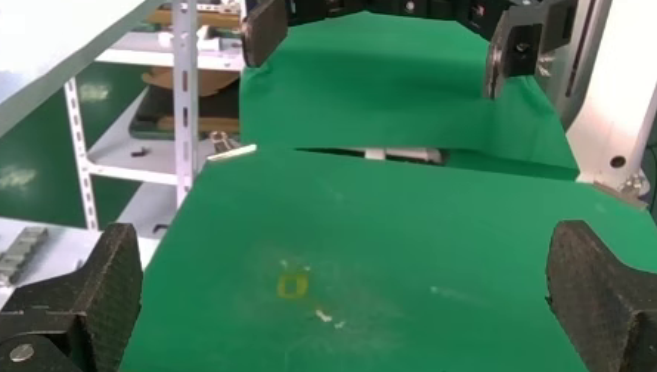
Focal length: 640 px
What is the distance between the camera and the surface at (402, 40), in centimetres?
Close to 144.6 cm.
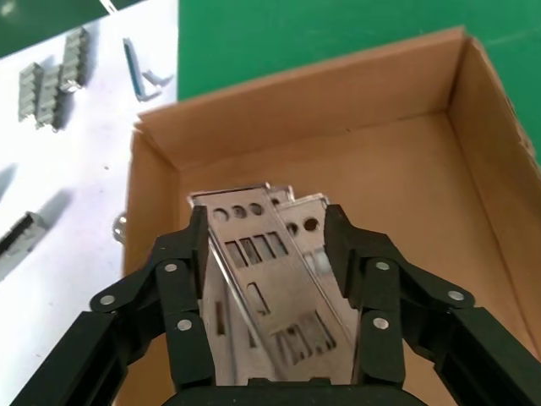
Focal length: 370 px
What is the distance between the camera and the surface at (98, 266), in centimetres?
Close to 38.4 cm.
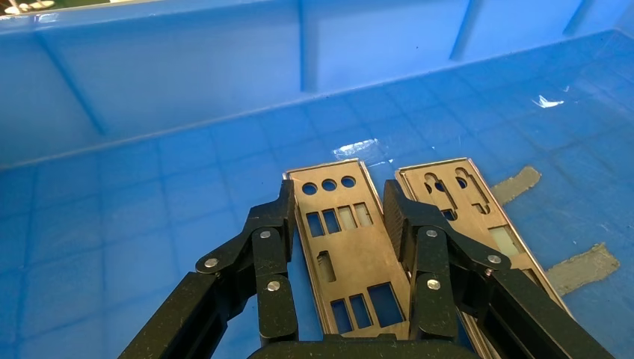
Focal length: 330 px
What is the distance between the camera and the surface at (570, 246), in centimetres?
Close to 17.1 cm.
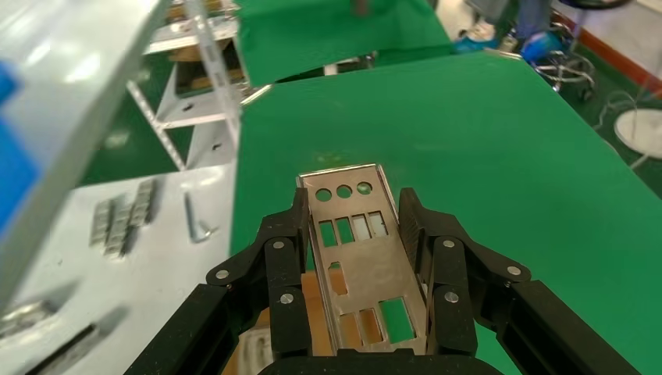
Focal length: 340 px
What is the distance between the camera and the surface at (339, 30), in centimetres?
Close to 117.7 cm.
